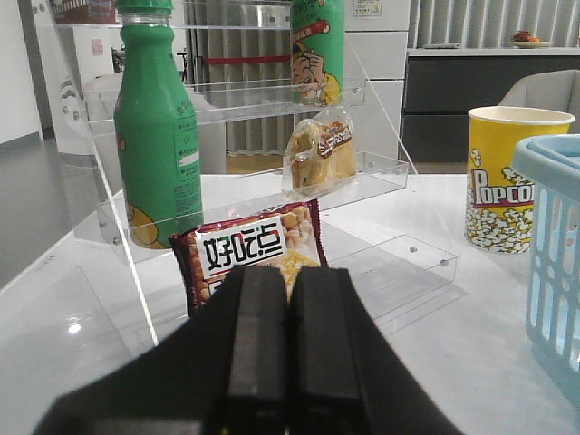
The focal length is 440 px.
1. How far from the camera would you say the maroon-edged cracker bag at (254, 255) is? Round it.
0.37 metres
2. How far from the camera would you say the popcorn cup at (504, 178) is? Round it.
0.55 metres
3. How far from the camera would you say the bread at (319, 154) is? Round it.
0.47 metres
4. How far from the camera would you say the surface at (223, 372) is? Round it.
0.07 metres
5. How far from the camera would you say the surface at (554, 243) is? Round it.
0.35 metres
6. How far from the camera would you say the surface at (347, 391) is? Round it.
0.07 metres
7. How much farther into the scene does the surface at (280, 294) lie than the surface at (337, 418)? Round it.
0.03 metres
